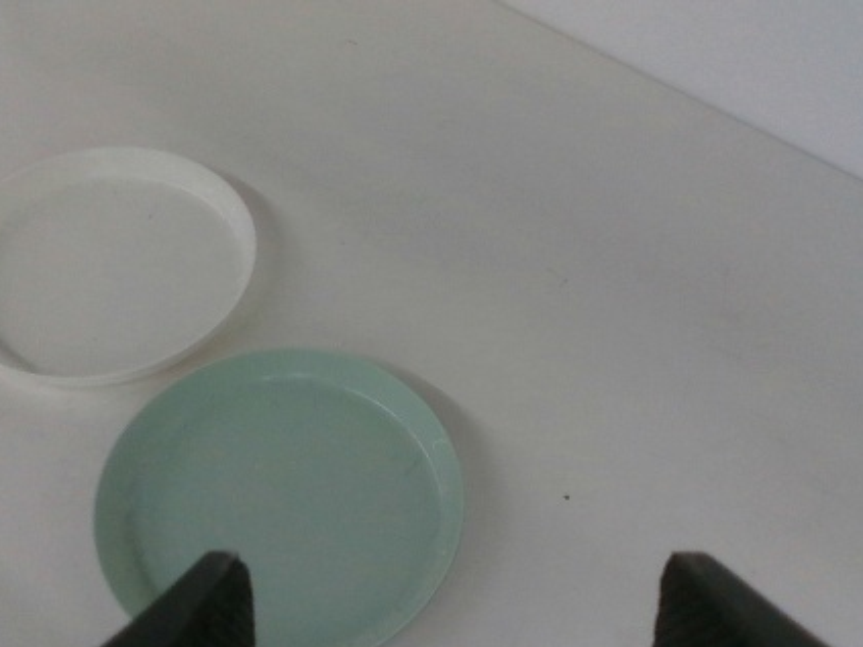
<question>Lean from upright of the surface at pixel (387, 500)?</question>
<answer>90 degrees</answer>
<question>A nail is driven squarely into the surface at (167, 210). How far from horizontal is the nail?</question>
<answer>88 degrees</answer>
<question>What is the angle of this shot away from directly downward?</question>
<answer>38 degrees</answer>
